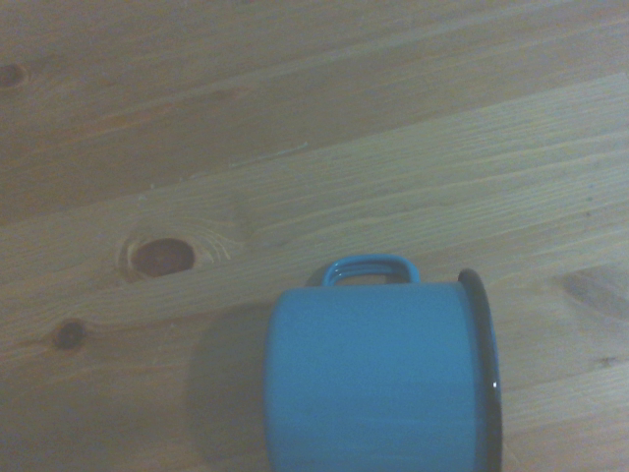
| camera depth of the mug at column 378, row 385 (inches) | 8.0 |
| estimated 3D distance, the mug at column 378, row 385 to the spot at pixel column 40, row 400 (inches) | 7.2 |
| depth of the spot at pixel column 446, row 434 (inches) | 7.8 |
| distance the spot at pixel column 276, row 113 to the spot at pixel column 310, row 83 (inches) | 1.0 |
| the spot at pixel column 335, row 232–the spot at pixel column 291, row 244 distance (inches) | 0.9 |
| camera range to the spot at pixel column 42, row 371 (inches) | 11.7 |
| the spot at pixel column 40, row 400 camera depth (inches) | 11.6 |
